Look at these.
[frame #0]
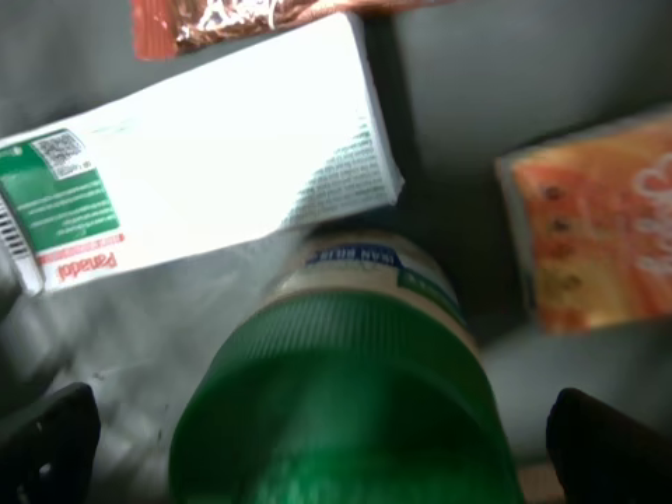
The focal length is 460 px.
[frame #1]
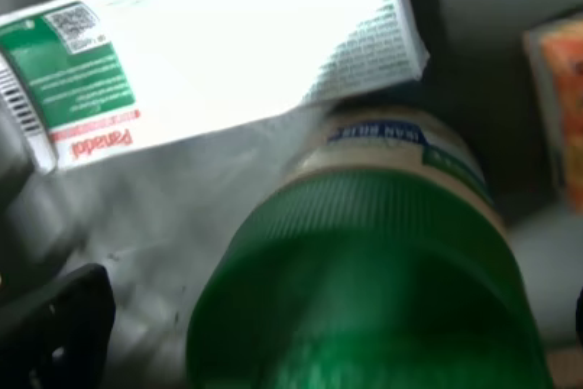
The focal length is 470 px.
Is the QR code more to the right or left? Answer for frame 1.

left

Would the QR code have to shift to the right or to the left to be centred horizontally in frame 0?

right

